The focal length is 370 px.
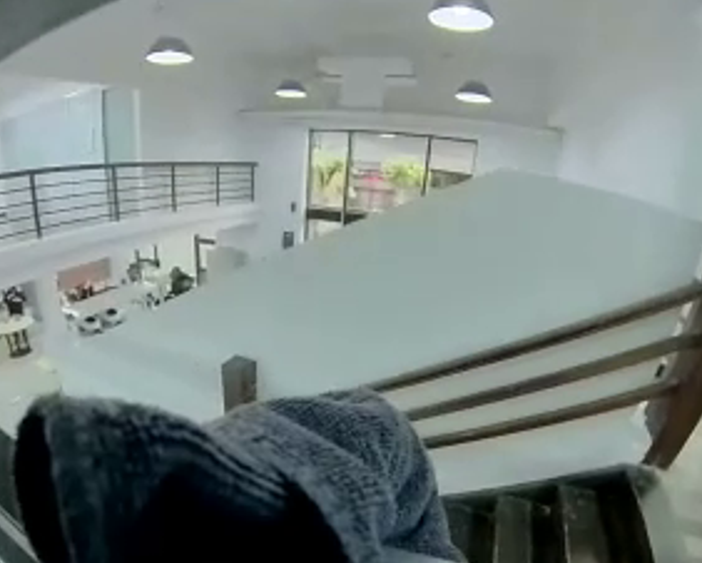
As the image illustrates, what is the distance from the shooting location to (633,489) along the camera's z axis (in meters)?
1.042

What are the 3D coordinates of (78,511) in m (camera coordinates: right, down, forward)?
(-0.050, 0.040, 0.050)

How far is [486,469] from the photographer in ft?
4.566

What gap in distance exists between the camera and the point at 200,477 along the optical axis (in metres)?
0.064

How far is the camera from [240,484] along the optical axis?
0.220 ft

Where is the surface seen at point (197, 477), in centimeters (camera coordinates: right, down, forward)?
(-3.0, 3.8, 6.4)

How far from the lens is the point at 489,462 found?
54.42 inches

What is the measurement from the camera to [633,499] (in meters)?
1.013

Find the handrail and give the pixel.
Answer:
(63, 178)

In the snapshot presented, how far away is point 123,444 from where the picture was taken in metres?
0.060

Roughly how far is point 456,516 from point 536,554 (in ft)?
1.180

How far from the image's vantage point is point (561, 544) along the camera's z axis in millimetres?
1003

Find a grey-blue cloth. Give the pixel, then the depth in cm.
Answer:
(232, 489), 6.6 cm
